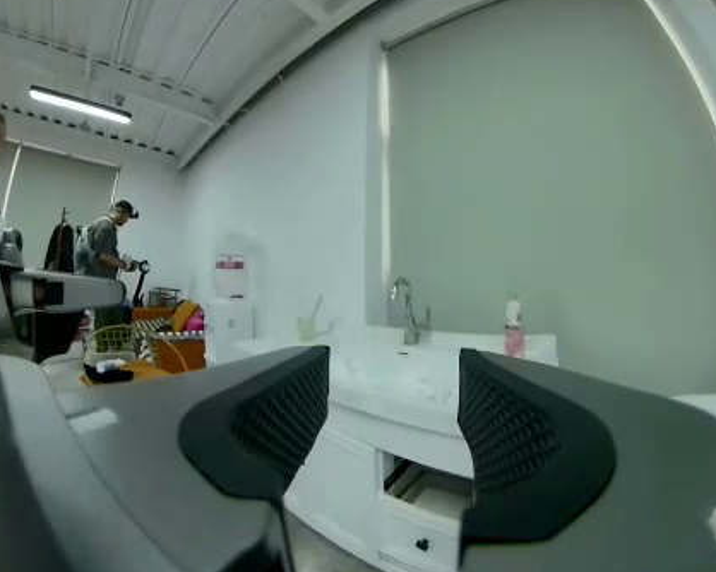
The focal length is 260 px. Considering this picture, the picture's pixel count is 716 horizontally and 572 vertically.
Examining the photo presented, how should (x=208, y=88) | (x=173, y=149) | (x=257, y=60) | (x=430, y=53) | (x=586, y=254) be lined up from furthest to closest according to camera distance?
(x=173, y=149) → (x=208, y=88) → (x=257, y=60) → (x=430, y=53) → (x=586, y=254)

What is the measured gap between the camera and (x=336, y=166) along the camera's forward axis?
1.289m

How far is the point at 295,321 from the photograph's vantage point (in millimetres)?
1552

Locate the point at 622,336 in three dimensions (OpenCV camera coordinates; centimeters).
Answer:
(88.6, 23.5, 64.2)

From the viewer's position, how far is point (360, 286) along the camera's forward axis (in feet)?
3.911

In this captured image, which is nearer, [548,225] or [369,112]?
[548,225]

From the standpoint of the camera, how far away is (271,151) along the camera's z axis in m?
1.780

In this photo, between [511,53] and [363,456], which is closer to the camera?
[363,456]

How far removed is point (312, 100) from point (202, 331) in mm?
2001

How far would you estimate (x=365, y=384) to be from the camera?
24.14 inches

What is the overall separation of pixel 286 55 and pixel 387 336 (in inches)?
80.92

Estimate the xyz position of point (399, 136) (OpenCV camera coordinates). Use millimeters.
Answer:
(208, -776, 1181)

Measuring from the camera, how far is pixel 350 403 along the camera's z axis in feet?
1.924

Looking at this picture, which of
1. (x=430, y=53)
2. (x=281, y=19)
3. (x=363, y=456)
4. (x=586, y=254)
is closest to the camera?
(x=363, y=456)

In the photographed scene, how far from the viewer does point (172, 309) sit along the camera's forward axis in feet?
10.272

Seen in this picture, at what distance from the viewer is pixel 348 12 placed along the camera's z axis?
1.039m

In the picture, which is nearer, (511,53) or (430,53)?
(511,53)

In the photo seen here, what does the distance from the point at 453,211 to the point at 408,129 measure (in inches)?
20.68

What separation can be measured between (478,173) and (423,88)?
23.81 inches

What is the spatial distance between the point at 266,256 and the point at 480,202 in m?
1.422

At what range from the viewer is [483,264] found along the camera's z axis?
0.960m

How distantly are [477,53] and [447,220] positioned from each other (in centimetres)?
87.6

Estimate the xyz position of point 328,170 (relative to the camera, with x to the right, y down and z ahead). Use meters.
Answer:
(-0.179, -0.630, 1.336)
